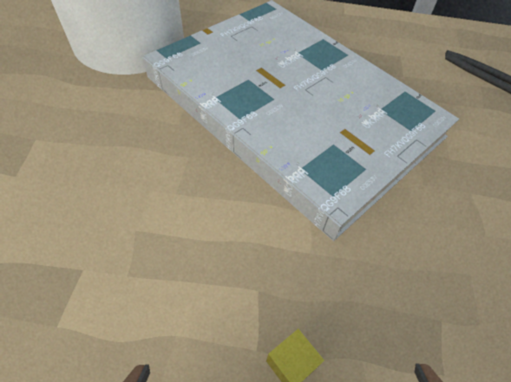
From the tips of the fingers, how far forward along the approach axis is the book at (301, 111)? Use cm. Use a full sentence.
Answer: The along-axis distance from the fingertips to the book at (301, 111) works out to 13.6 cm.
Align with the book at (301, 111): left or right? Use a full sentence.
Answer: The book at (301, 111) is positioned to the gripper's right.
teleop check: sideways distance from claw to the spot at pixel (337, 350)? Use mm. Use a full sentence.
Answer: Seen from the wrist camera, the spot at pixel (337, 350) is offset from the fingertips by 27 mm right.
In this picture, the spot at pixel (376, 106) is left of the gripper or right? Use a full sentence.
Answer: In this image, the spot at pixel (376, 106) sits on the gripper's right.
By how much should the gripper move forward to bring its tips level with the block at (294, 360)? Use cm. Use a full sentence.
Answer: Measured along the approach axis, the fingertips are short of the block at (294, 360) by 1.3 cm.
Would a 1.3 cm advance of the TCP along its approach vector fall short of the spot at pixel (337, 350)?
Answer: Yes.
